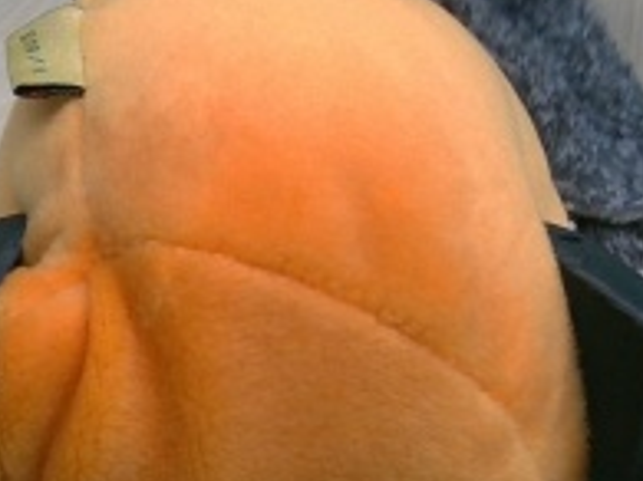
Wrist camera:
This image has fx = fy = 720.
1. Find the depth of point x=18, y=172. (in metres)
0.084 metres
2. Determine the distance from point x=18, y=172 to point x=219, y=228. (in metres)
0.031 metres
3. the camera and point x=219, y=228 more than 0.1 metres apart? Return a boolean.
False
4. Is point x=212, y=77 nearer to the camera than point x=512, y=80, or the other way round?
Point x=212, y=77
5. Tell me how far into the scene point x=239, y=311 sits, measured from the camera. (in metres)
0.069 metres
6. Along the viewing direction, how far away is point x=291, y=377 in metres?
0.069 metres
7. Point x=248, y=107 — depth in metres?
0.074 metres
